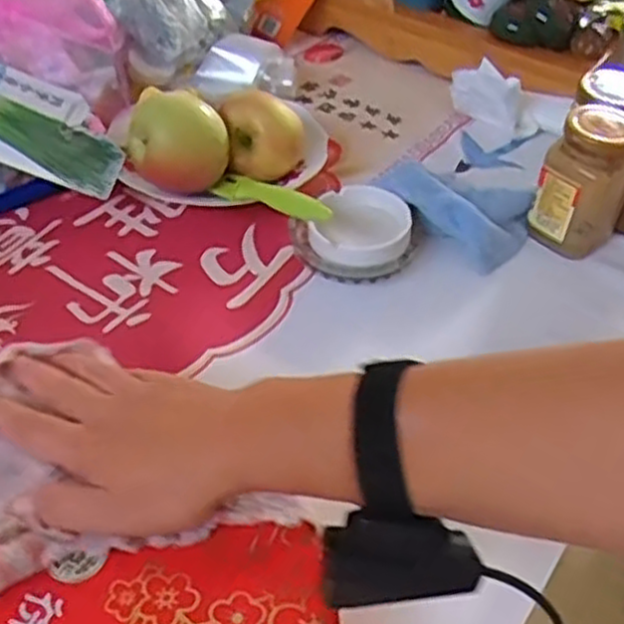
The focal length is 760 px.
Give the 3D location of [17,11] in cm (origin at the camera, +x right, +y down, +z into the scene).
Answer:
(-26.5, -27.0, 69.8)

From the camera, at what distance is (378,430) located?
0.316m

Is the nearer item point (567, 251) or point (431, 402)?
point (431, 402)

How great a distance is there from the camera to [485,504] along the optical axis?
0.304m

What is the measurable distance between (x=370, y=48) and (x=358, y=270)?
427mm

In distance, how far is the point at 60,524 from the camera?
0.360 meters

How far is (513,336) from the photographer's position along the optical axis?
0.605m

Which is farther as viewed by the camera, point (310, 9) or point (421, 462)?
point (310, 9)

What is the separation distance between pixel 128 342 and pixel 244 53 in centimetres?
35.6

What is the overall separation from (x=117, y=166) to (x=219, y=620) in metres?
0.419

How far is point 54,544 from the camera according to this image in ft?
1.176

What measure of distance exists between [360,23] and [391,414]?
69.4 cm

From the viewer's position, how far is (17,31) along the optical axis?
69.5cm

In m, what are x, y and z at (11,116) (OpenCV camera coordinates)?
(-0.244, -0.158, 0.630)

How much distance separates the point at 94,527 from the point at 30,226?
14.39 inches

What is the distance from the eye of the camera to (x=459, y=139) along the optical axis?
0.756 meters

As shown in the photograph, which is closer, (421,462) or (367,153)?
(421,462)

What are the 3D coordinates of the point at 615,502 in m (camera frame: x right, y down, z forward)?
(0.112, 0.070, 0.278)

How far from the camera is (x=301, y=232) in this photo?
24.37 inches

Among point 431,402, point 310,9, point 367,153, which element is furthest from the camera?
point 310,9

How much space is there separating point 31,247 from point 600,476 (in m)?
0.496

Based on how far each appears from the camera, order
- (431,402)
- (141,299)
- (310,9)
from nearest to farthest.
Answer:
(431,402) < (141,299) < (310,9)

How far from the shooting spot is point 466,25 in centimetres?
84.3
